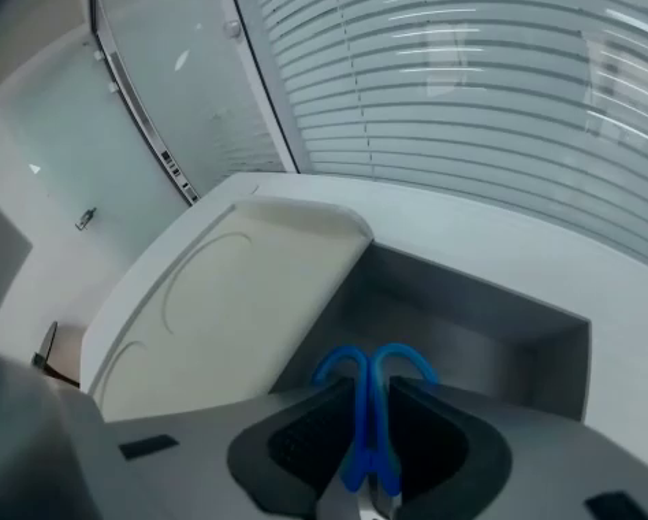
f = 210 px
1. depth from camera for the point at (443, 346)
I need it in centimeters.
~13.7 cm
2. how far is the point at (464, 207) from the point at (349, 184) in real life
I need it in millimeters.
~153 mm
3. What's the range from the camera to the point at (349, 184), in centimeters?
~27.5 cm
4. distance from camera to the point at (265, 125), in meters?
~0.372 m
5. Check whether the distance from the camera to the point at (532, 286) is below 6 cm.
no
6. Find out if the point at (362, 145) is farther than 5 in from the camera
yes
